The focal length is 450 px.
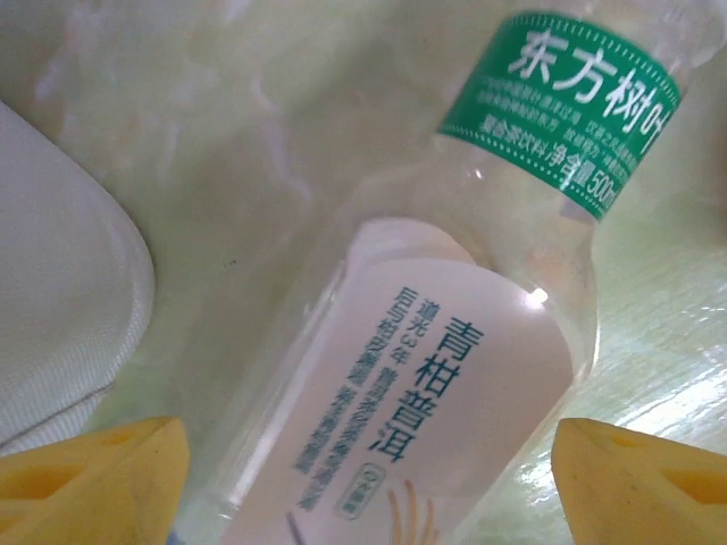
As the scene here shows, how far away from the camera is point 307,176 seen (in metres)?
0.14

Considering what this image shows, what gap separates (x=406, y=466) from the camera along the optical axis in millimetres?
81

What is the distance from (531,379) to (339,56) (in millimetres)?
105

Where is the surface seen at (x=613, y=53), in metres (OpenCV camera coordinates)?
(0.044, -0.038, 0.077)

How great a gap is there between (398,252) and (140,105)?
11.2cm

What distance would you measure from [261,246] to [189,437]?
0.07m

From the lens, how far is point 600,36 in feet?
0.25

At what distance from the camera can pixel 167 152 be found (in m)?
0.14

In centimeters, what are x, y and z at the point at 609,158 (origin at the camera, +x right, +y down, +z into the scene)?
(4.5, -2.1, 8.1)

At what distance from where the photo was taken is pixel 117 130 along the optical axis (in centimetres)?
14.4

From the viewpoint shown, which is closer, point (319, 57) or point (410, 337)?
point (410, 337)

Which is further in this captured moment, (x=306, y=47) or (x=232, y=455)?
(x=232, y=455)

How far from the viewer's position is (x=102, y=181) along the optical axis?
0.15 m

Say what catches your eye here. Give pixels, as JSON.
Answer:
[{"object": "green neck band", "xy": [561, 111]}]

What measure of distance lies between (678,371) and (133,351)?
178 mm

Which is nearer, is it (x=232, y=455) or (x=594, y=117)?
(x=594, y=117)

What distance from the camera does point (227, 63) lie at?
13.6cm

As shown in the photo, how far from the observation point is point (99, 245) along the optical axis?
0.445ft
